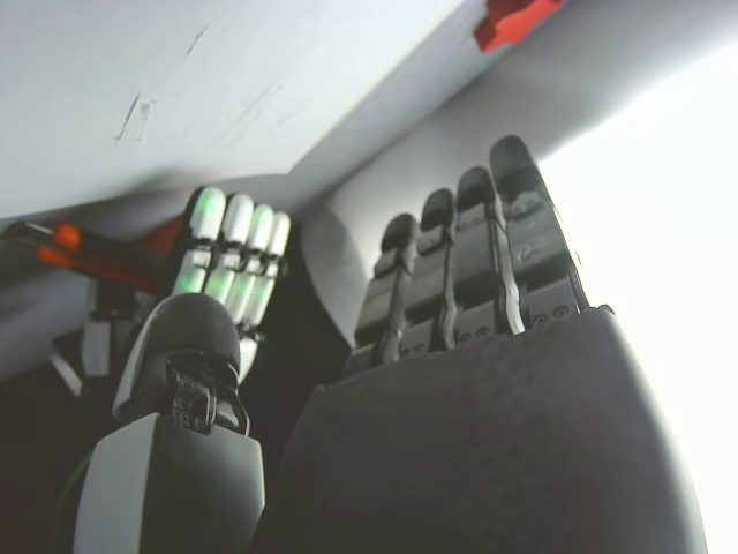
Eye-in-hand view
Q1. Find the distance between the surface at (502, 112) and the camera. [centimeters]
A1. 35.8 cm

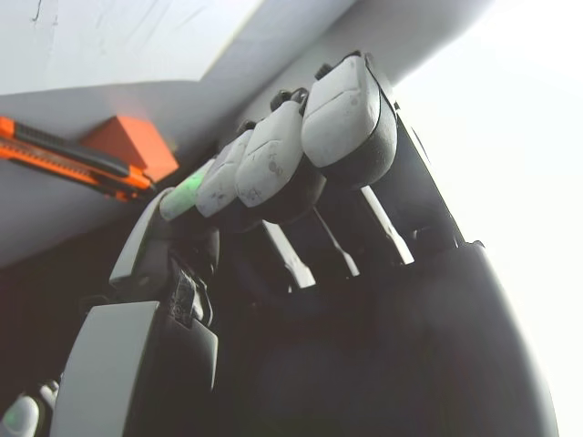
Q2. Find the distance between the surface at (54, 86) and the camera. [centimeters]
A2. 19.2 cm

